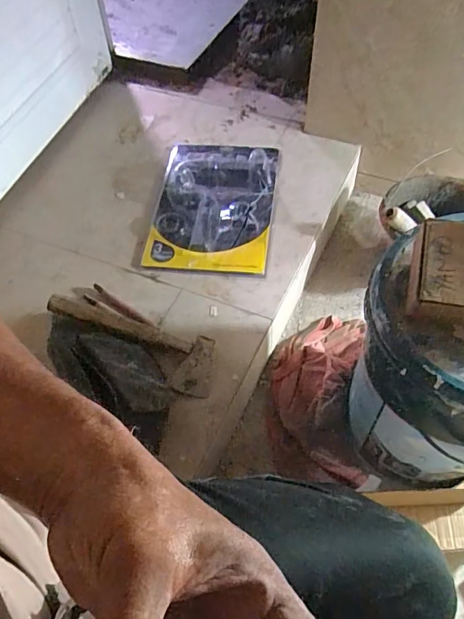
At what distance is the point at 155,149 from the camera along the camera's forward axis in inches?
48.68

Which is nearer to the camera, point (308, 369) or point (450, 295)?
point (450, 295)

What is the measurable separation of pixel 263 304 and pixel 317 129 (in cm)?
63.0

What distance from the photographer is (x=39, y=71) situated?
4.058 feet

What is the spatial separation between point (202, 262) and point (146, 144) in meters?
0.459

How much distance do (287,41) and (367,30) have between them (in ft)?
1.243

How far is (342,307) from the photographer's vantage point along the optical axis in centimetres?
106.0

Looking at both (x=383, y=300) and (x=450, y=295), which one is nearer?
(x=450, y=295)

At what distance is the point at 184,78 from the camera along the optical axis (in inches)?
53.89

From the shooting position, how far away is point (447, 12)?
3.138 ft

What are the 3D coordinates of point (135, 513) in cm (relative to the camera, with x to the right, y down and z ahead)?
(-4.0, 8.4, 18.3)

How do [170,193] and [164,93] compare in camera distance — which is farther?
[164,93]

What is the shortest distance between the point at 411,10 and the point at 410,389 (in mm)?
809

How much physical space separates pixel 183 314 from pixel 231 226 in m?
0.241

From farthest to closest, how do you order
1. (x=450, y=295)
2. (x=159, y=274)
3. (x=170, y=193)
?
(x=170, y=193), (x=159, y=274), (x=450, y=295)

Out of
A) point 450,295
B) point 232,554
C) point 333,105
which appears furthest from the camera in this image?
point 333,105

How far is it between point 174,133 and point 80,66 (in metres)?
0.337

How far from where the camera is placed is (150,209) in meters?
1.100

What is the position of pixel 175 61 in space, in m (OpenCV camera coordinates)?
(-0.165, -0.711, 1.414)

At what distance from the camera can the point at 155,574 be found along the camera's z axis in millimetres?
166

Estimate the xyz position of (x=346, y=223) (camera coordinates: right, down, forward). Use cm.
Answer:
(29.4, -21.6, 122.1)

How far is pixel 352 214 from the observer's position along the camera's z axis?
1.241m

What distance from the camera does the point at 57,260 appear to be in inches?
40.90
